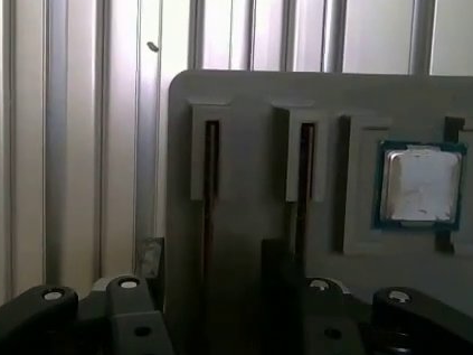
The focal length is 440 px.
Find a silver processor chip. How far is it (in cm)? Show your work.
Position in the image: (421, 175)
Edges: (382, 181), (458, 188)
Apparent size = √((458 − 382)² + (188 − 181)²) = 76 px
True size ≈ 3.2 cm
Depth = focal length × true size ÷ apparent size = 440 × 3.2 ÷ 76 = 18.5 cm
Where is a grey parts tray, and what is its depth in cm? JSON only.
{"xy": [274, 156], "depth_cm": 18.5}
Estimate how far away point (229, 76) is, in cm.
18.3
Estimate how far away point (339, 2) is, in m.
0.190
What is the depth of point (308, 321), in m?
0.092
